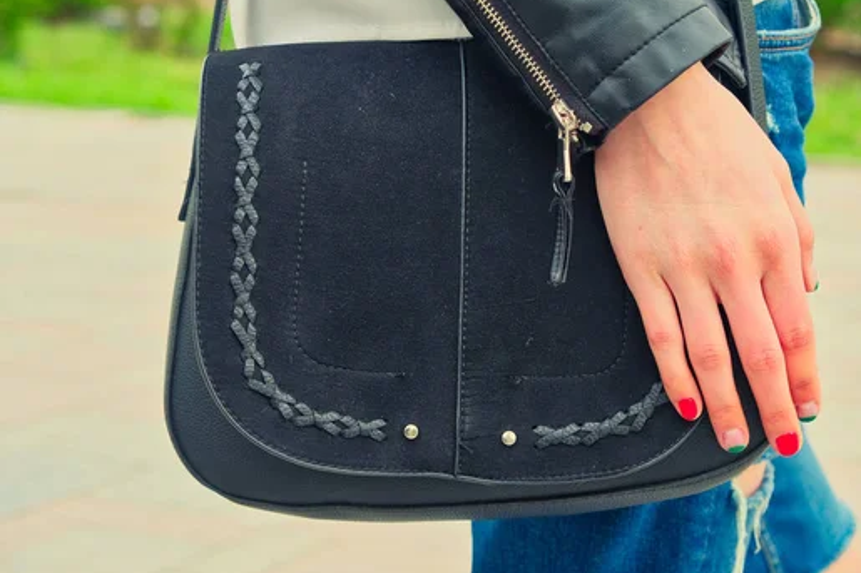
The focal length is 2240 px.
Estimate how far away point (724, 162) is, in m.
0.933
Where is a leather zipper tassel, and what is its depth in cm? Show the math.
Position in the image: (564, 192)
Opposite edges: (559, 286), (565, 104)
Apparent size = sqrt((565 - 559)**2 + (286 - 104)**2) = 182 px
Physical size ~ 7.8 cm
Distance from the camera = focal length * physical size / apparent size = 2240 * 7.8 / 182 = 96.0 cm
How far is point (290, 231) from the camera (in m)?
0.985
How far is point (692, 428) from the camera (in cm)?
98.1
